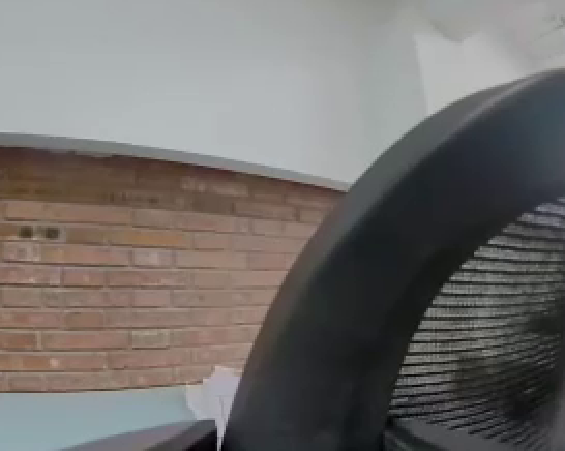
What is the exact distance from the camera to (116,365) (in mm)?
740

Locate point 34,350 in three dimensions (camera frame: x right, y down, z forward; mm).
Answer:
(-647, 305, 633)

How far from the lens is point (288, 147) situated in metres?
1.018

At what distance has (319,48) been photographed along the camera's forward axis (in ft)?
3.733

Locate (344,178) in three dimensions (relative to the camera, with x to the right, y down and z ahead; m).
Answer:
(0.223, -0.170, 1.122)

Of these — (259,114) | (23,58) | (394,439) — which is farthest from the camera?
(259,114)

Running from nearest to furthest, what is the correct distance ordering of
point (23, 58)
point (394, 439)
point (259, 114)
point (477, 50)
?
point (394, 439) → point (23, 58) → point (259, 114) → point (477, 50)

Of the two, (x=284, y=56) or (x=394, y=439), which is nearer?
(x=394, y=439)

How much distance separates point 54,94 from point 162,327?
0.700 meters

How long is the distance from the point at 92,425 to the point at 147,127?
2.433 feet

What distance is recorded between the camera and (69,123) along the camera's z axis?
0.699 meters

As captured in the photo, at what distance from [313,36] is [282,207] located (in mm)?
682

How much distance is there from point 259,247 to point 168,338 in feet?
1.319

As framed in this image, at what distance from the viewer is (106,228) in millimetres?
776

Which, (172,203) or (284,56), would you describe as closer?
(172,203)

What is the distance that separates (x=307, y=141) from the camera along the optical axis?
1058 mm

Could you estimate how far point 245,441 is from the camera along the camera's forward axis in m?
0.069

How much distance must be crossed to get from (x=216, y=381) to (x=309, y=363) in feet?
2.948

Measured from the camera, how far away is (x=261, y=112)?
983mm

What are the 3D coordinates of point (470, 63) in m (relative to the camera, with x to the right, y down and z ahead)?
(0.895, -0.805, 1.328)

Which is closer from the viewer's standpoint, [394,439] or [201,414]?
[394,439]

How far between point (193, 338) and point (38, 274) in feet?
1.534

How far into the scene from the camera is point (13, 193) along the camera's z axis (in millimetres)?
659
